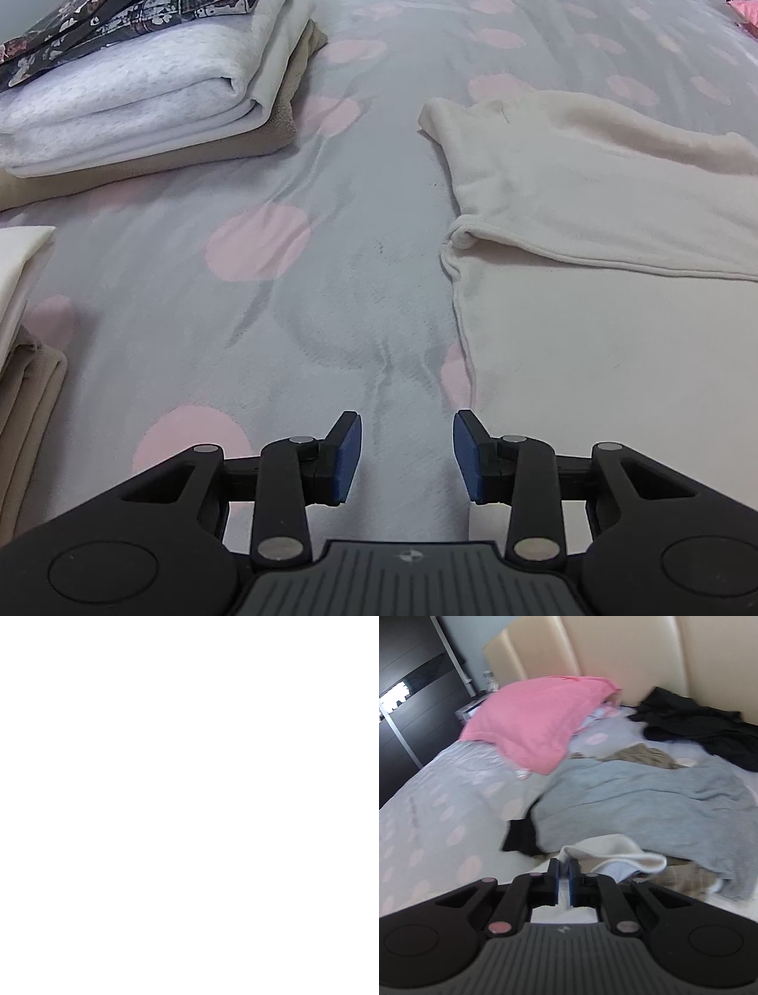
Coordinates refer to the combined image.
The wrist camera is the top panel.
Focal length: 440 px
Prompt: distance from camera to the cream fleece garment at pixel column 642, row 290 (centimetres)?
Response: About 25.6 cm.

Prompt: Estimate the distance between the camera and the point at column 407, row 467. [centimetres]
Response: It's 20.9 cm away.

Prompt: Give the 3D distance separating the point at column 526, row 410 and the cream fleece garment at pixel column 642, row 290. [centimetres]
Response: Estimated: 12.5 cm.

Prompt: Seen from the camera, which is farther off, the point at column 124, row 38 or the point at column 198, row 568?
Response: Looks like the point at column 124, row 38.

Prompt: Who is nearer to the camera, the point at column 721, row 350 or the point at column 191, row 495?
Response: The point at column 191, row 495 is closer to the camera.

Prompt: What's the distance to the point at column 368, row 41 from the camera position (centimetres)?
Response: I'd say 46.5 cm.

